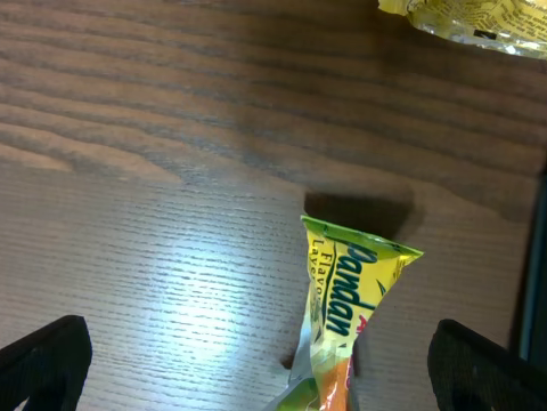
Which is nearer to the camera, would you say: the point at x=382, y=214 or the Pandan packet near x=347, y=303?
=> Should be the Pandan packet near x=347, y=303.
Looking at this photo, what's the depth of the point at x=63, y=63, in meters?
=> I'd say 0.180 m.
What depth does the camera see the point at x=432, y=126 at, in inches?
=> 7.2 in or so.
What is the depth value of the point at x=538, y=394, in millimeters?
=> 62 mm.
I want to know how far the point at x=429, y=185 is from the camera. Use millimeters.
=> 188 mm, roughly.
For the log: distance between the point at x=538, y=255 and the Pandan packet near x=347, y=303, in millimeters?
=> I get 108 mm.
